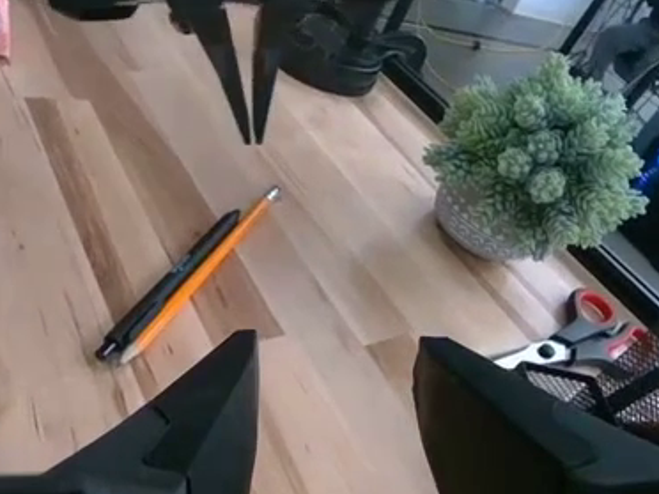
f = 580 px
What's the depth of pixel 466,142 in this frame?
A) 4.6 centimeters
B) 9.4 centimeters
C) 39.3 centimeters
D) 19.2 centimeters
C)

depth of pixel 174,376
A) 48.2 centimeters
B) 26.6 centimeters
B)

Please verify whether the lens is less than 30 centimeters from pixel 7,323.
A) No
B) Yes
B)

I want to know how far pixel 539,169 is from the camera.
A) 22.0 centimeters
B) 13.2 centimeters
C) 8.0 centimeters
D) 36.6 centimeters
D)

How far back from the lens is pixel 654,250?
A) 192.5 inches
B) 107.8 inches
B)

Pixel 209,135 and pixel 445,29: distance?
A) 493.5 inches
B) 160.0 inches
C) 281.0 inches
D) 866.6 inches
B)

